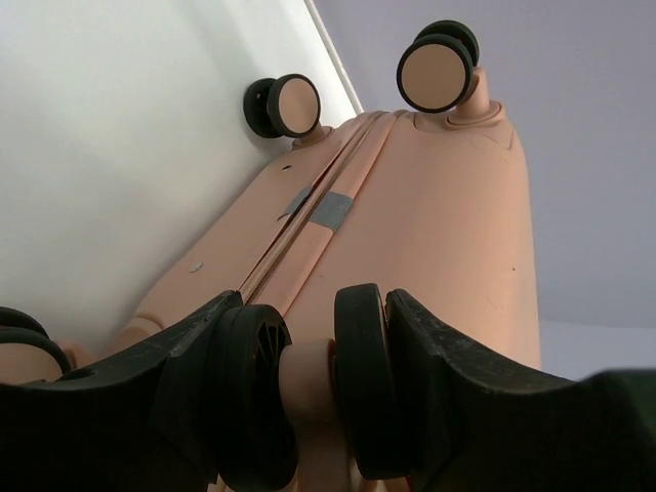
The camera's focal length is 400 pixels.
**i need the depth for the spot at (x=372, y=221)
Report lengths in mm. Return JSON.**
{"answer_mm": 224}

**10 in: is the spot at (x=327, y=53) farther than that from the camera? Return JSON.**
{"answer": true}

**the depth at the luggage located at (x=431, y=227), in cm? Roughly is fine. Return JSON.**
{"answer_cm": 22}

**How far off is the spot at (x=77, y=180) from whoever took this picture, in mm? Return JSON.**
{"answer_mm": 240}

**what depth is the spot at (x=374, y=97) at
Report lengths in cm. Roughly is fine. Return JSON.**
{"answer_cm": 56}

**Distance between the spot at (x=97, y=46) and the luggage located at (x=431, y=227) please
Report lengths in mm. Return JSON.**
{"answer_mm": 236}

